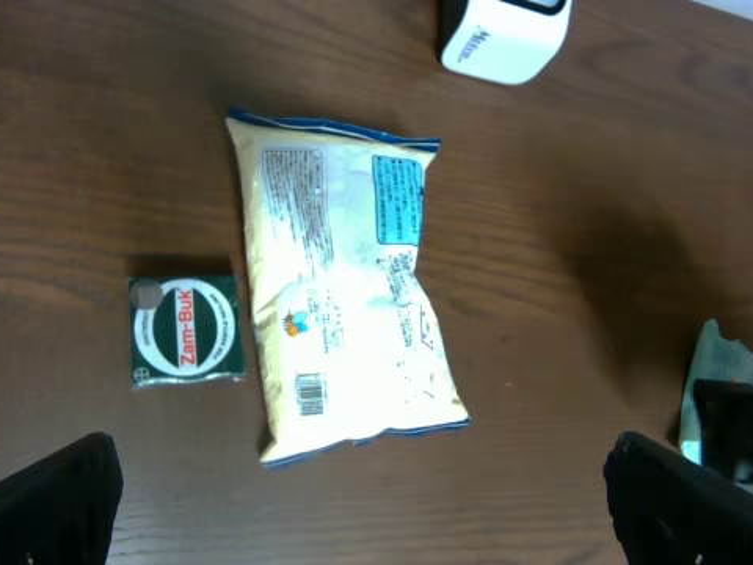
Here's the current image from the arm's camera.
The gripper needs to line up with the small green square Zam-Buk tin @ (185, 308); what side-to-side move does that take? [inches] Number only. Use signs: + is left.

3.9

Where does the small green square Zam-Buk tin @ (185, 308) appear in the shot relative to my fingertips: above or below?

Above

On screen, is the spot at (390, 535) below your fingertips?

Yes

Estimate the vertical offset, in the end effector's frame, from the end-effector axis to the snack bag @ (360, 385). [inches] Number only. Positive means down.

4.6

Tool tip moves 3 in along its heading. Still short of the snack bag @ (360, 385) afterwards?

Yes

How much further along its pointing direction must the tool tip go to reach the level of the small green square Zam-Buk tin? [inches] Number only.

7.4

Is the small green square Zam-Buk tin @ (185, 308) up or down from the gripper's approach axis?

down

